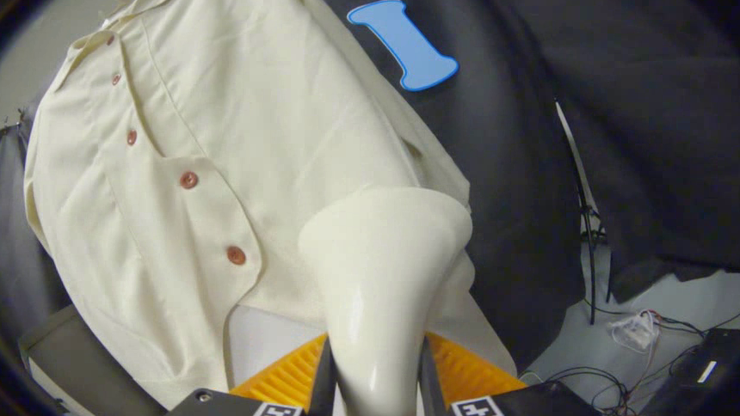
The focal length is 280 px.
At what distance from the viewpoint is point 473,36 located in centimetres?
51.0

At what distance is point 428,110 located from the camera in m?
0.56

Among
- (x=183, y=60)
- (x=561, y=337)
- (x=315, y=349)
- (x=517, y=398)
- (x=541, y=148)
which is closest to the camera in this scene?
(x=517, y=398)

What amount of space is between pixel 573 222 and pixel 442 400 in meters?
0.91

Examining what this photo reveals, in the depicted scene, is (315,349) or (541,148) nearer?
(315,349)

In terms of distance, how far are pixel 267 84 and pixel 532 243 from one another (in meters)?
0.73

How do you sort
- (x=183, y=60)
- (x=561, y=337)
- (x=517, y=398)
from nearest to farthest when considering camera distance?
(x=517, y=398) → (x=183, y=60) → (x=561, y=337)

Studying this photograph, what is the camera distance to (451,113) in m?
0.55

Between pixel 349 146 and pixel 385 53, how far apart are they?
496mm

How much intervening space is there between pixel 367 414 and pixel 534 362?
3.904 feet

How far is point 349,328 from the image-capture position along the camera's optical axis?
0.11 metres

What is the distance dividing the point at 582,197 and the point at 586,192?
0.089 ft

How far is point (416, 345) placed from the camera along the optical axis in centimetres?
11.1

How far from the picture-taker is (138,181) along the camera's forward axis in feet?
0.52

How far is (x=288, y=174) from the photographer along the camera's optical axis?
0.18 metres

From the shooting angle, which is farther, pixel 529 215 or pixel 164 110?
pixel 529 215

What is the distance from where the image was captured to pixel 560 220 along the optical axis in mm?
688

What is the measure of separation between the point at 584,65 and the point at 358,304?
2.667 feet

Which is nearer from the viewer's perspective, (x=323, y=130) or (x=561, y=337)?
(x=323, y=130)

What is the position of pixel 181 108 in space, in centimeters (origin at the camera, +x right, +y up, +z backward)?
(-13.7, 8.4, -16.0)

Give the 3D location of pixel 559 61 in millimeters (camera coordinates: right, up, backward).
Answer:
(496, 456, -523)

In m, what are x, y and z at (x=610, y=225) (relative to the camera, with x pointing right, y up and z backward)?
(0.799, -0.059, -0.687)

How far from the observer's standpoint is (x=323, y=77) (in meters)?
0.16
